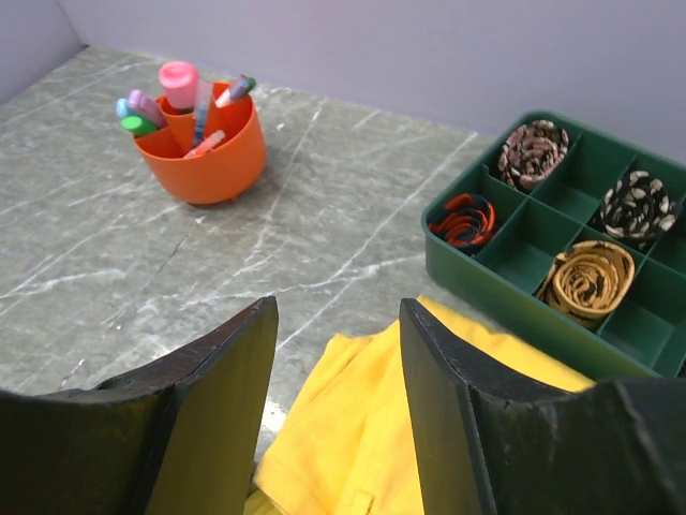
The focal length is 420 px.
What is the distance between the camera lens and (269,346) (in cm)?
13.5

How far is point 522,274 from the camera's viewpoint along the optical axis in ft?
1.486

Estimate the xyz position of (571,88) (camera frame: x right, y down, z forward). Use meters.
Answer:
(0.264, -0.199, 0.499)

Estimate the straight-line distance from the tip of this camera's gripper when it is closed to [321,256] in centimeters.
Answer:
34.4

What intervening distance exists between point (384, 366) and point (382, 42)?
430mm

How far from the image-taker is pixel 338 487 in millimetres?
330

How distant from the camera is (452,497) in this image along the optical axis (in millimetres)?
74

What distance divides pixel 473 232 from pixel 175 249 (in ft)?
1.152

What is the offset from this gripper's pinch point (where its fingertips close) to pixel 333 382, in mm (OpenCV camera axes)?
(-10, 97, 235)

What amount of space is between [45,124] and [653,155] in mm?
863

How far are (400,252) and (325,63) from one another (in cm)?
33.4

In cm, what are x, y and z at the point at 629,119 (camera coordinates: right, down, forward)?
(33.1, -16.1, 49.6)

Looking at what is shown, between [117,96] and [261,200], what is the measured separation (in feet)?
1.274

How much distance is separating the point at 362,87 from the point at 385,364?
431 millimetres

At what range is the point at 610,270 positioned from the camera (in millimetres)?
387

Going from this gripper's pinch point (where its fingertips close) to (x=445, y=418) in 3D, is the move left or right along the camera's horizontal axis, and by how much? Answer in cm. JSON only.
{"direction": "right", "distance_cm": 2.2}

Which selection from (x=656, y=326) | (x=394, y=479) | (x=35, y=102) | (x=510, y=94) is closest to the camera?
(x=394, y=479)

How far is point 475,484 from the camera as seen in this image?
6.2cm

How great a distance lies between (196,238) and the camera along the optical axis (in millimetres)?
522

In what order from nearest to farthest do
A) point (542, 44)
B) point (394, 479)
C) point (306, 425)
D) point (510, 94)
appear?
point (394, 479), point (306, 425), point (542, 44), point (510, 94)

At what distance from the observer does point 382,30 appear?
0.556m

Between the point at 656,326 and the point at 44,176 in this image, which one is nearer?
the point at 656,326

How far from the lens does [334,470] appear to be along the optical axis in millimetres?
343

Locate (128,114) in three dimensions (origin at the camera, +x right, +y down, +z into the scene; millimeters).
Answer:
(-254, -161, 477)

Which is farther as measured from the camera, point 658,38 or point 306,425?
point 658,38

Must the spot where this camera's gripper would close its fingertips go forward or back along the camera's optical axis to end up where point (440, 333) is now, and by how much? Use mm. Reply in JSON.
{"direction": "back", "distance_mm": 42}

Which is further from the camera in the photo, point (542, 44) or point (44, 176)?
point (44, 176)
